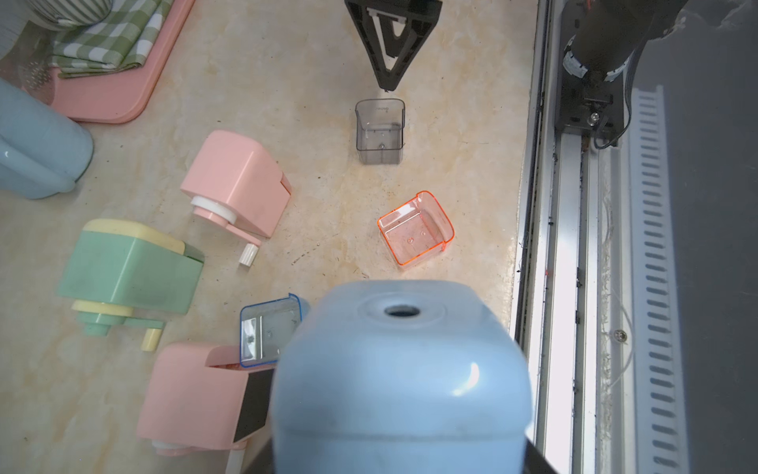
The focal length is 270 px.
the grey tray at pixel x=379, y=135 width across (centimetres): 6
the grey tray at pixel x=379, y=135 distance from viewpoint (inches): 12
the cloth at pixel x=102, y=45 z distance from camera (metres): 0.35
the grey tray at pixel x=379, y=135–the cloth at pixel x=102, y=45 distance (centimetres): 38
